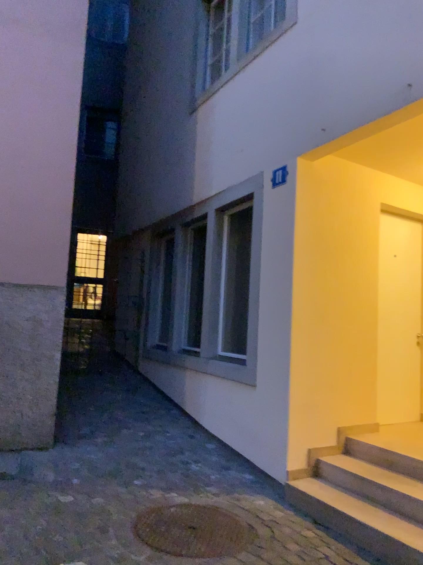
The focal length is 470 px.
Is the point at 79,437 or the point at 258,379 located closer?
the point at 258,379

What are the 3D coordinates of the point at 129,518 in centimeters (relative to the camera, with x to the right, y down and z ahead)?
(-49, 146, 281)

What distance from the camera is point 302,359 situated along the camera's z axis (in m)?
3.63

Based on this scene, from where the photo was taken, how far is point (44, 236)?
4.26 m

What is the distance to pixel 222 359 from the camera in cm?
455

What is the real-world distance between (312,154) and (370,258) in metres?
1.17

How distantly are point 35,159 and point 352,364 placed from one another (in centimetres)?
339

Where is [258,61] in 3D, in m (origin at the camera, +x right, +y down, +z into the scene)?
(0.44, -2.01, 4.37)

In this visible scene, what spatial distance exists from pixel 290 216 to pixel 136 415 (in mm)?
2727

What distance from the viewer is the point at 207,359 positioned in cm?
478

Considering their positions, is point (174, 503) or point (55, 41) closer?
point (174, 503)

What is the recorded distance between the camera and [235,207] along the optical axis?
15.1ft

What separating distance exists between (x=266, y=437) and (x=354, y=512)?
0.92 metres

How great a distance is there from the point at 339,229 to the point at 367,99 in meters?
1.19

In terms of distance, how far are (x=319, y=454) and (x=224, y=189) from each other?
8.52 feet

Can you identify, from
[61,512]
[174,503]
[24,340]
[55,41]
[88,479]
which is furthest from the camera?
[55,41]

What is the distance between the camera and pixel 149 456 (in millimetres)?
3908

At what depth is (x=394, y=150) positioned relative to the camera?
12.1ft

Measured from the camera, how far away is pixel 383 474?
10.5 feet

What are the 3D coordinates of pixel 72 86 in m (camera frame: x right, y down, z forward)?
(-1.31, -1.80, 4.43)

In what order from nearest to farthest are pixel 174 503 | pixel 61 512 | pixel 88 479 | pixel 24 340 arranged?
pixel 61 512
pixel 174 503
pixel 88 479
pixel 24 340

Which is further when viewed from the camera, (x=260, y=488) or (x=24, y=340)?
(x=24, y=340)

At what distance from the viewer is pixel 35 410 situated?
4.07 m
